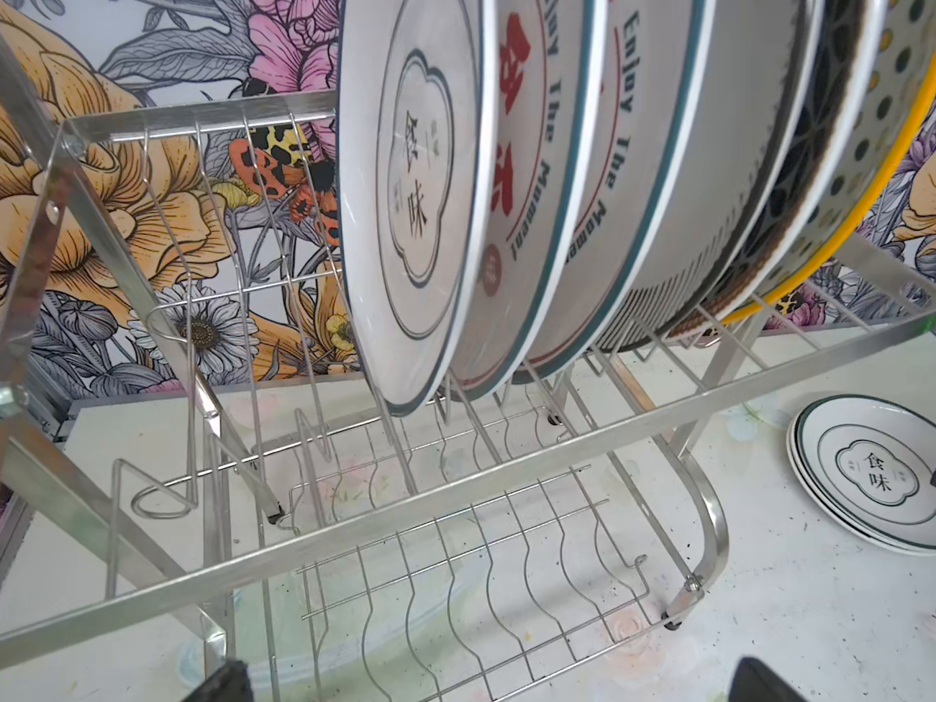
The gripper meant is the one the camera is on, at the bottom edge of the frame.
The steel dish rack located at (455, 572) sits 14 inches from the gripper's fingertips.
